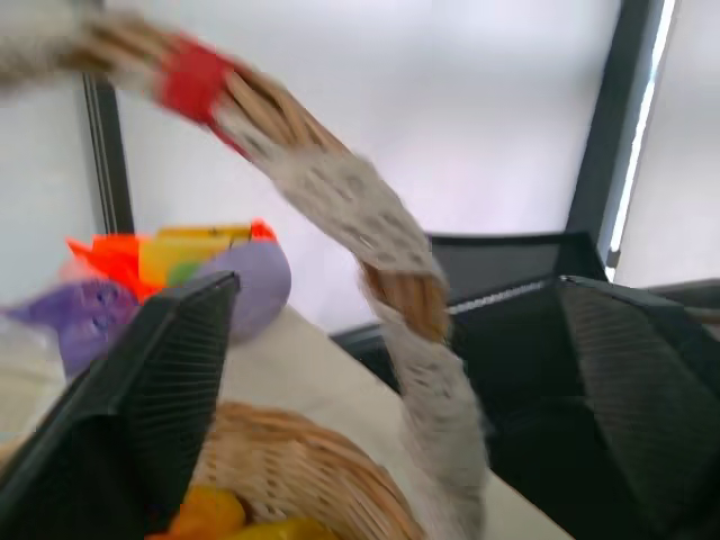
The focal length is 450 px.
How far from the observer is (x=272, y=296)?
0.481 metres

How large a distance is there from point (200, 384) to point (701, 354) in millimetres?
78

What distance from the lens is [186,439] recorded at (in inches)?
2.82

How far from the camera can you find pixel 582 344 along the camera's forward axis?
92 mm

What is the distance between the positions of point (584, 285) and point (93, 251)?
0.558 metres

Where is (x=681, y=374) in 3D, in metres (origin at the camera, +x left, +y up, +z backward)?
(-0.047, -0.015, -0.063)

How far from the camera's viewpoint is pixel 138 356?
62 millimetres

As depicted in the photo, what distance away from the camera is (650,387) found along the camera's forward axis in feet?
0.225

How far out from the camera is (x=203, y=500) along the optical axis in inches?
8.19

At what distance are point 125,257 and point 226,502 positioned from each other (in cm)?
39.0

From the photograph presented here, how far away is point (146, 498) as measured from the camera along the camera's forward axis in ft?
0.213

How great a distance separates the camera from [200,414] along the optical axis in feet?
0.253

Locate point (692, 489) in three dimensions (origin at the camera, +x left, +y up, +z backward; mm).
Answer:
(-48, -31, -63)

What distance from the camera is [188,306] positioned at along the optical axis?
0.073m

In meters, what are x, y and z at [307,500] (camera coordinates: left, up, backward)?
(0.022, -0.109, -0.208)
